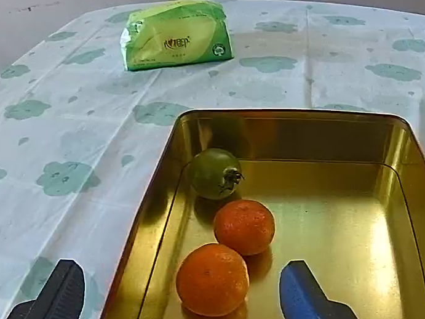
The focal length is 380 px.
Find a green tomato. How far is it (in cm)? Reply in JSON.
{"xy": [215, 173], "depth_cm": 25.9}
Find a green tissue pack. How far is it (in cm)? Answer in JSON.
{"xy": [176, 41], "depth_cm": 44.1}
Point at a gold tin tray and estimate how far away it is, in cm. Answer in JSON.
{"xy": [417, 274], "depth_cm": 19.9}
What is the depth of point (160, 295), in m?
0.223
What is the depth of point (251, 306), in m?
0.209
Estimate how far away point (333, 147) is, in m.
0.276
